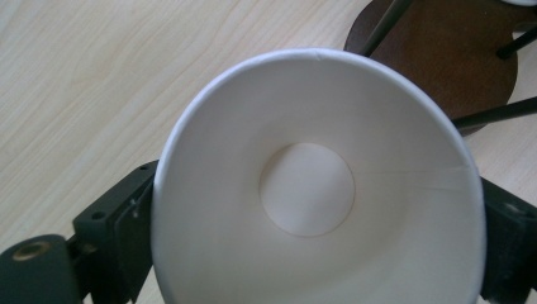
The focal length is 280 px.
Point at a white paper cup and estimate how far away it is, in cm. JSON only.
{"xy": [318, 199], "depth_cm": 13.6}
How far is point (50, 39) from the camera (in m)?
0.194
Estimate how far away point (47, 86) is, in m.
0.192
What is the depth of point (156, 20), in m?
0.193
